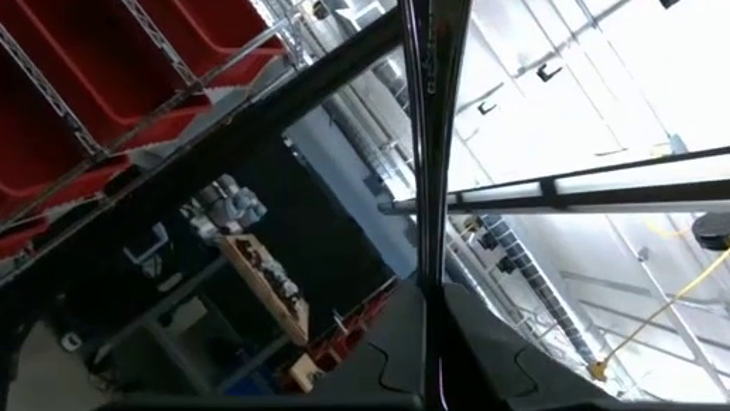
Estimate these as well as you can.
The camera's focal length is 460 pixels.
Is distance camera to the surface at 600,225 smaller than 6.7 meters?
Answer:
yes
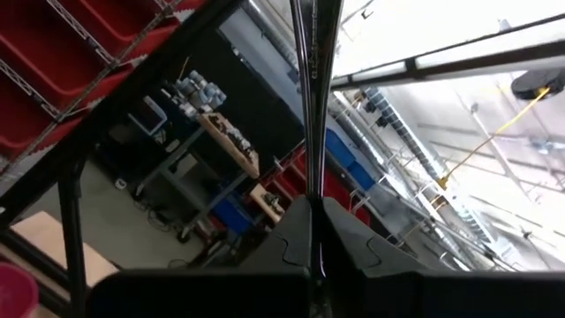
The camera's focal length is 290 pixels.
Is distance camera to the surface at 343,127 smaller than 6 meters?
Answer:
yes
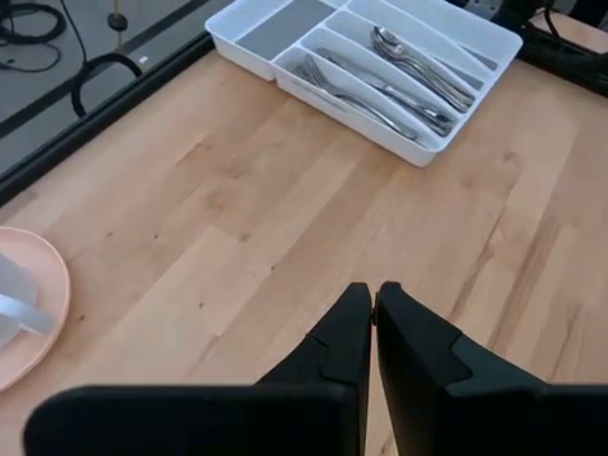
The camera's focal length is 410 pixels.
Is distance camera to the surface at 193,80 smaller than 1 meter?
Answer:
yes
